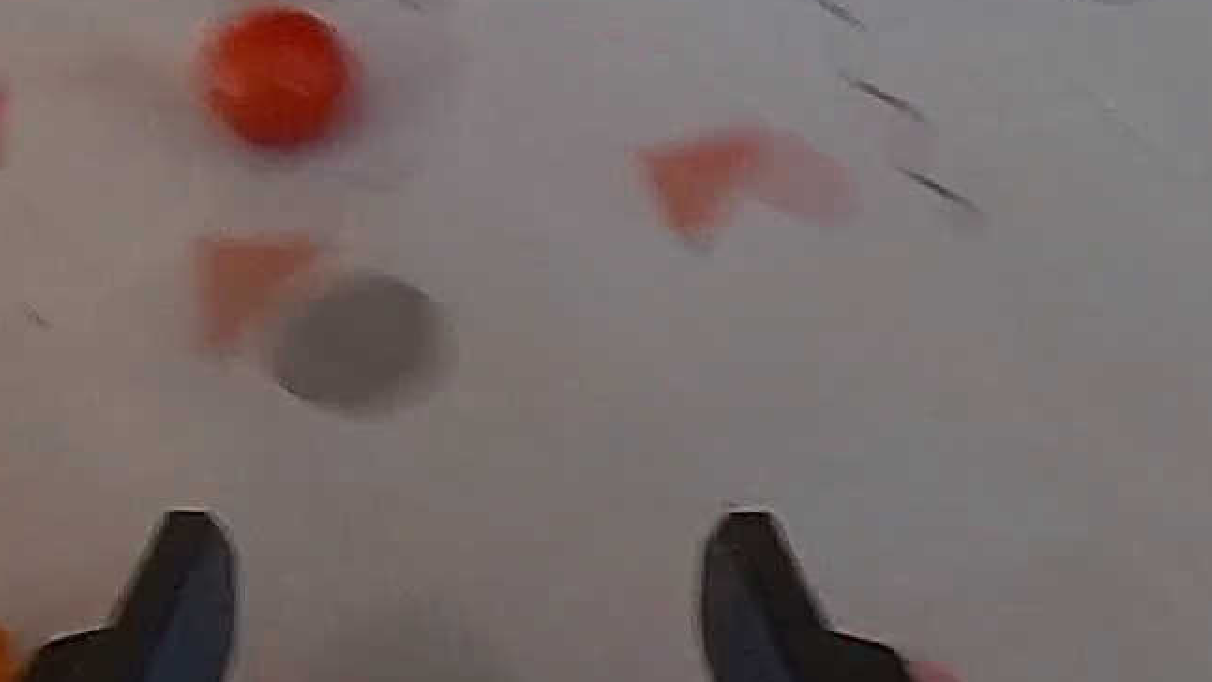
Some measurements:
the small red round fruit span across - 3cm
